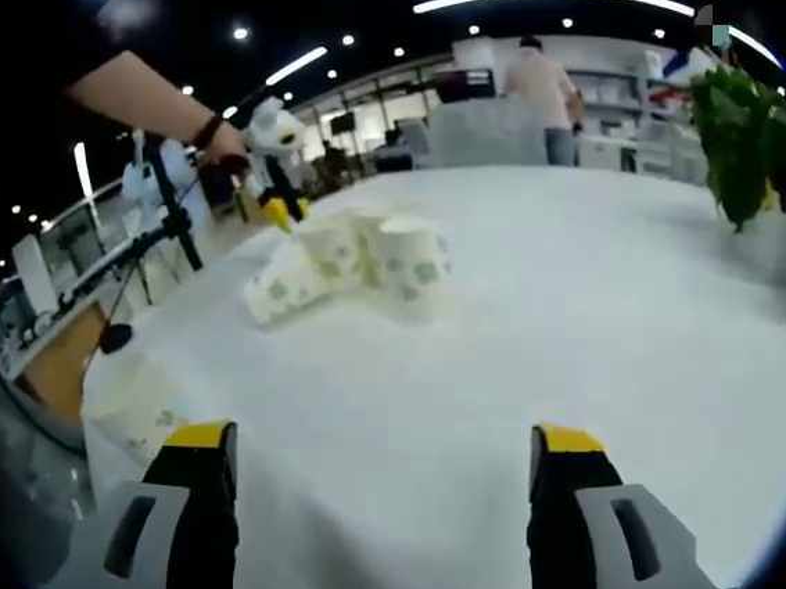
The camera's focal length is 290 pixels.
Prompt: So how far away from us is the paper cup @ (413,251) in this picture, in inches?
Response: It's about 9.1 in away.

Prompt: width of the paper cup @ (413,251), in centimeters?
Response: The paper cup @ (413,251): about 6.2 cm.

